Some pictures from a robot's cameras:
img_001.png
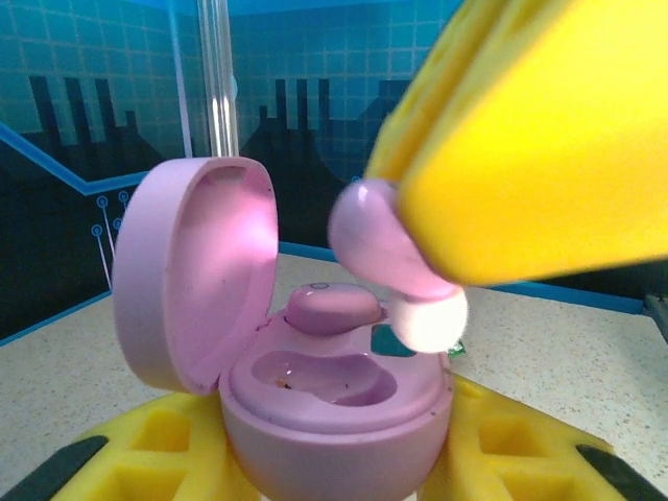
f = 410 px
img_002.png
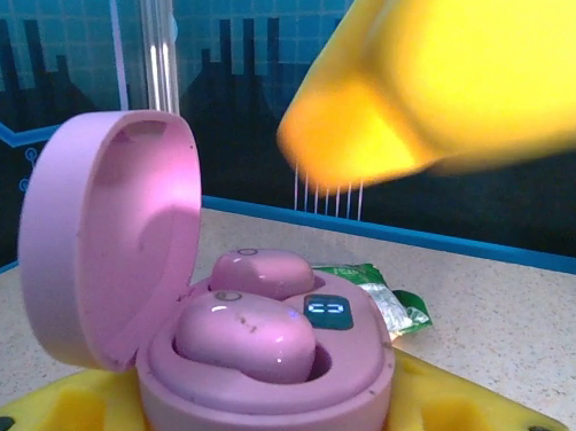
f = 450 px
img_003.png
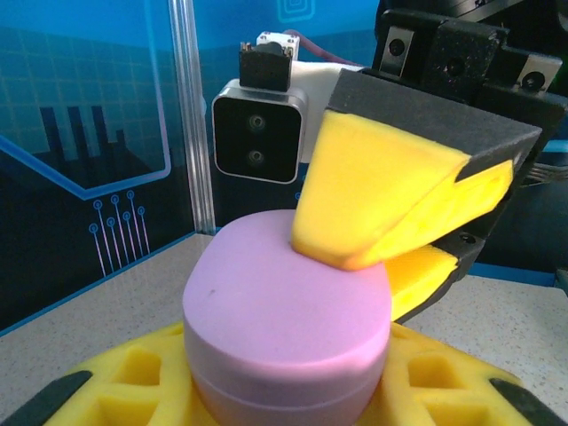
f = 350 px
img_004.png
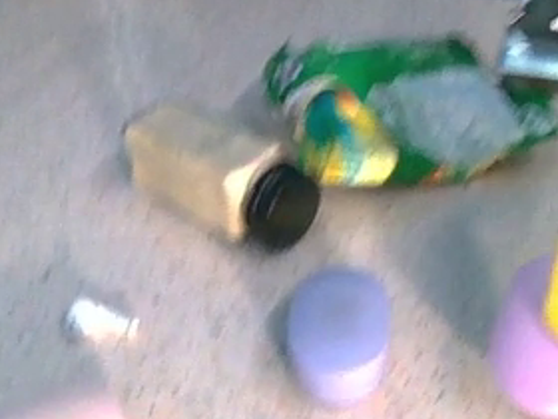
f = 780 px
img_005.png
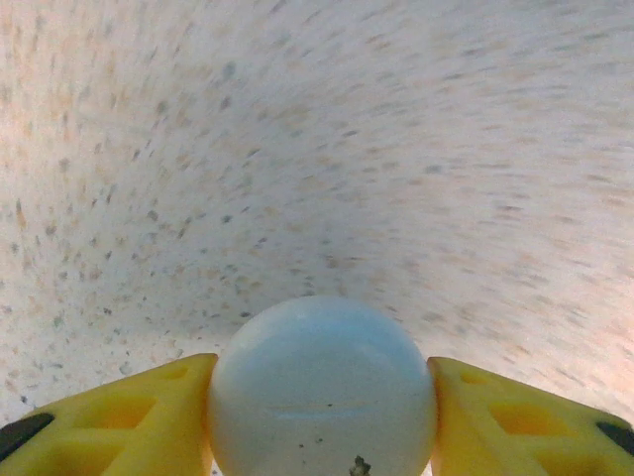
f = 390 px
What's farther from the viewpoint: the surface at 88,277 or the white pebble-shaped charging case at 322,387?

the surface at 88,277

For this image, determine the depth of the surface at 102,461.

56 mm

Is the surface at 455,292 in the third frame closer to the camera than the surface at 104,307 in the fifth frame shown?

nope

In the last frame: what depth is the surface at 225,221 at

133 mm

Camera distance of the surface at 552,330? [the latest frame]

134 mm

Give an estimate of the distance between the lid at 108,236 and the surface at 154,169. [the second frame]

21 mm

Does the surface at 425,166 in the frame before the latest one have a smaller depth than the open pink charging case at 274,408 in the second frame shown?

nope

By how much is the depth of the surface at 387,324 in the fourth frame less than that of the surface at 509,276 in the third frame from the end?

285 mm

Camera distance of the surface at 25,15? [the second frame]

551 mm

